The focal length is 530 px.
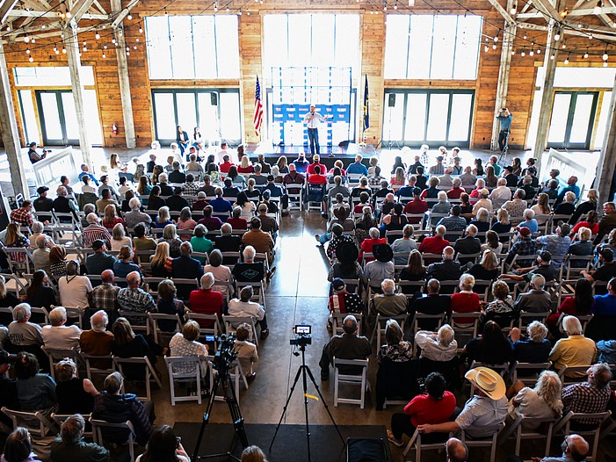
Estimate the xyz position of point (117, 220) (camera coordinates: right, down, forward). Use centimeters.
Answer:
(-338, -19, 932)

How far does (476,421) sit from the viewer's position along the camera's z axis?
4.83m

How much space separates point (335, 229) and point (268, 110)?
1196 centimetres

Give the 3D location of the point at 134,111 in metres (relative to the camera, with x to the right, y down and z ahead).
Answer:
(-6.62, -4.56, 19.97)

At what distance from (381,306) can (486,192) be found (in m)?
5.18

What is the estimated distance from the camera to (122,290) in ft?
21.4

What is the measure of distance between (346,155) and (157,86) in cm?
833

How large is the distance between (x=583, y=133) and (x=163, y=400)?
1928 cm

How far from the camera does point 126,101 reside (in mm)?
19583

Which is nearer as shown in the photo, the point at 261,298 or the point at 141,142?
the point at 261,298

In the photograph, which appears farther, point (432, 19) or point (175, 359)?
point (432, 19)

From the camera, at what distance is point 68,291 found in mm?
6683

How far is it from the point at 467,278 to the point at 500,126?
1359 centimetres

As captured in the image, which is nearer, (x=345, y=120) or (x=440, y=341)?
(x=440, y=341)

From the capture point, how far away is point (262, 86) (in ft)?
63.2

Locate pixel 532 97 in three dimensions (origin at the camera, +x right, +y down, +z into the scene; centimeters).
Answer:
(809, -482, 1901)

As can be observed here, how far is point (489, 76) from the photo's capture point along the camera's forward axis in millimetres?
19013

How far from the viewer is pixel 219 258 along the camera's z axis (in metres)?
7.16

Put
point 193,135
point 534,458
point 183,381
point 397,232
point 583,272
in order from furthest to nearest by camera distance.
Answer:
point 193,135, point 397,232, point 583,272, point 183,381, point 534,458

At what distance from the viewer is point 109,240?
8808mm

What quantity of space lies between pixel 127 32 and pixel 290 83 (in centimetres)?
616

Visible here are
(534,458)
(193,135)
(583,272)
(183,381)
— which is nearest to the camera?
(534,458)

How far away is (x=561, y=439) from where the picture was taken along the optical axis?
549 cm
